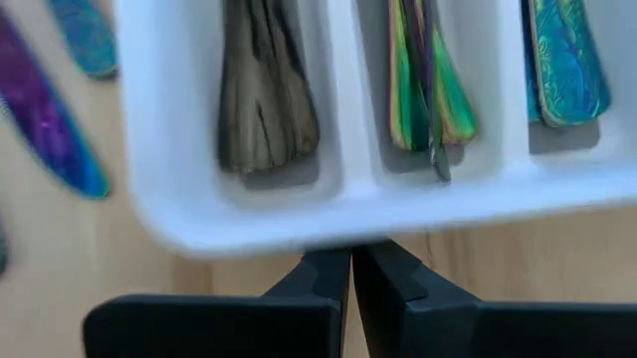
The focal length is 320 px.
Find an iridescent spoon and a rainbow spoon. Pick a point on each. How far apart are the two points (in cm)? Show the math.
Iridescent spoon: pixel (78, 15), depth ≈ 13.0 cm
Rainbow spoon: pixel (32, 105), depth ≈ 12.7 cm
Gap in the image plane ≈ 4.1 cm
Depth gap = 13.0 - 12.7 = 0.3 cm
Straight-line distance = sqrt(gap in the image plane^2 + depth gap^2) = sqrt(4.1^2 + 0.3^2) = 4.1 cm
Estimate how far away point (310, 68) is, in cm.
12.5
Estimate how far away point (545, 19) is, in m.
0.13
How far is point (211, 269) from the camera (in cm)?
12.5
